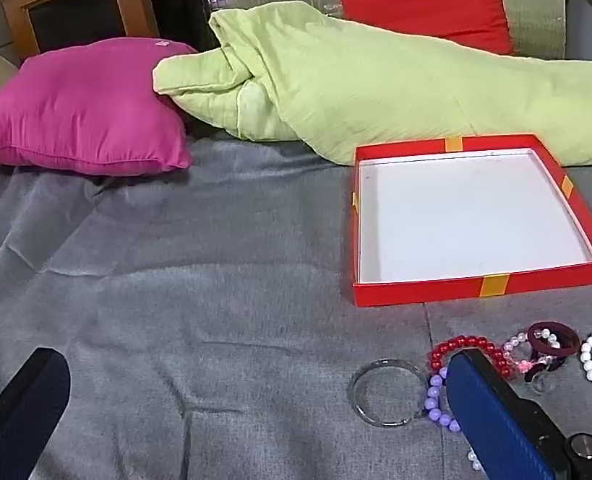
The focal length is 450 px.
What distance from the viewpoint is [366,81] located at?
571mm

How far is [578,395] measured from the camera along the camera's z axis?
289mm

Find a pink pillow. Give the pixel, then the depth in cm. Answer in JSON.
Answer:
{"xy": [82, 105], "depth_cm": 60.9}

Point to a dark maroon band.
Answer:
[552, 336]

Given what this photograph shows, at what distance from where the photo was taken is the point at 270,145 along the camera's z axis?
2.207ft

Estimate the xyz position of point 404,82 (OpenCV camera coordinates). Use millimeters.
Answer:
(151, -212, 567)

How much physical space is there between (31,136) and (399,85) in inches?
21.60

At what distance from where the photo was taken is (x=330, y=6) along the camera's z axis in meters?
1.042

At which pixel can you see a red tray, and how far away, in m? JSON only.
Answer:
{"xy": [480, 289], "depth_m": 0.390}

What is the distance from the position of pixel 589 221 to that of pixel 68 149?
2.319 ft

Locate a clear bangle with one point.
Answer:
[384, 393]

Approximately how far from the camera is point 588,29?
38.13 inches

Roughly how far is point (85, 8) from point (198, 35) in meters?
0.332

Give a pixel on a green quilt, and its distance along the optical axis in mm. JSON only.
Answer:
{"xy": [400, 84], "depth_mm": 567}

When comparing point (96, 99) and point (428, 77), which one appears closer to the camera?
point (428, 77)

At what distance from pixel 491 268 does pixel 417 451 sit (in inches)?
8.22

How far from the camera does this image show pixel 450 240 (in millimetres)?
464

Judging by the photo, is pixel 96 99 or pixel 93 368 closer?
pixel 93 368

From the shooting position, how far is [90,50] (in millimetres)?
711

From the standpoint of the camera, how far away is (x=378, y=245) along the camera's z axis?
484 mm

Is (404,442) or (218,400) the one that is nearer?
(404,442)

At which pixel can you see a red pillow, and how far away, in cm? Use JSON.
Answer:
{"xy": [429, 3], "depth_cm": 93.7}

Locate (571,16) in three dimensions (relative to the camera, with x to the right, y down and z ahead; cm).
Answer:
(79.6, -61.2, 96.0)
